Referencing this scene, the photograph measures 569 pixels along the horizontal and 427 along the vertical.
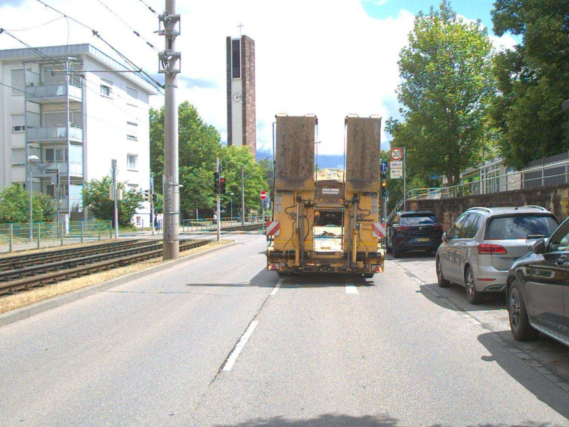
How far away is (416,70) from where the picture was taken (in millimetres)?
33380

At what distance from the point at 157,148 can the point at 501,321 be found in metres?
67.6

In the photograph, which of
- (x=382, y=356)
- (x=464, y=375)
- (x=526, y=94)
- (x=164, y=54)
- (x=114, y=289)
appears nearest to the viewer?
(x=464, y=375)

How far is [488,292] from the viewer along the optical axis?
1118 centimetres

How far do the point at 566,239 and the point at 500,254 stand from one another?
11.8 feet

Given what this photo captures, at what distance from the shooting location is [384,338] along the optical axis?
27.7ft

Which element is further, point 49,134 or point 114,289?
point 49,134

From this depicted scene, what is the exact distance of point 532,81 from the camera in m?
26.1

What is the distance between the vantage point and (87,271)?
18.9 meters

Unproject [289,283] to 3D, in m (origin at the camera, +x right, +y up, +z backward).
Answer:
(0.11, -1.45, -14.62)

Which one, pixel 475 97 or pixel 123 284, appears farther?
pixel 475 97

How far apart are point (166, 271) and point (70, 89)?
39.4 metres

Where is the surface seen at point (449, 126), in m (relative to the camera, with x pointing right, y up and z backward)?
(7.84, 3.94, -31.60)

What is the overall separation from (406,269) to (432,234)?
4892 mm

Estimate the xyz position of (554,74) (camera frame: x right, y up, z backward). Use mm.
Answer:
(9634, 4722, -23459)

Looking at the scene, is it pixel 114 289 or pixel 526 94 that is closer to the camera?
pixel 114 289

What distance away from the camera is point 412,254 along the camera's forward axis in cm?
2418

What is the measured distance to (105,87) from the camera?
189 ft

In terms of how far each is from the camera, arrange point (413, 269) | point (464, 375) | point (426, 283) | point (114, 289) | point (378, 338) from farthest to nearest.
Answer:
point (413, 269) > point (426, 283) > point (114, 289) > point (378, 338) > point (464, 375)

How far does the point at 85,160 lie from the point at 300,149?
43.7 m

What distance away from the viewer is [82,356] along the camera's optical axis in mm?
7401

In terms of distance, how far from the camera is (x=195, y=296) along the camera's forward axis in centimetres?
1240

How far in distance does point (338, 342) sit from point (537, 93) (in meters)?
18.0
